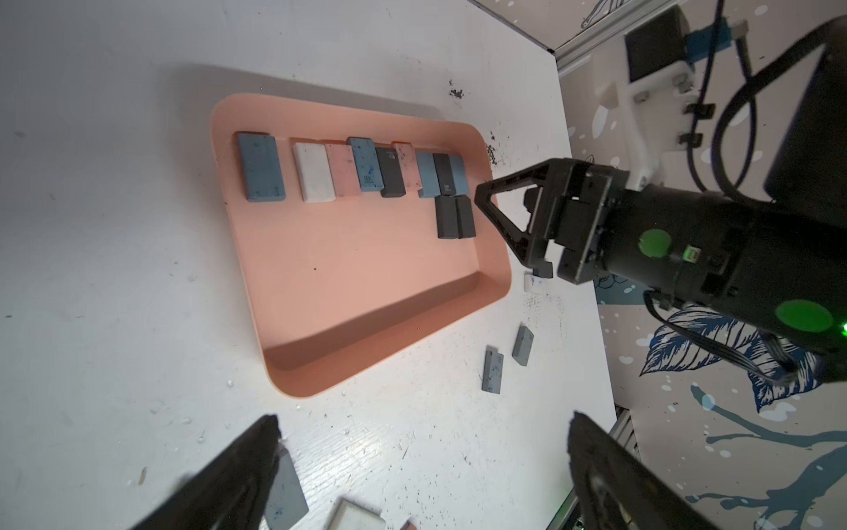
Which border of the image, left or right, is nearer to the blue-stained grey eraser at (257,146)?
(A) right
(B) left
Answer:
B
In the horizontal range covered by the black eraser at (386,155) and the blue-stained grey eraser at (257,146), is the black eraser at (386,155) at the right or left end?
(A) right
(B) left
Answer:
A
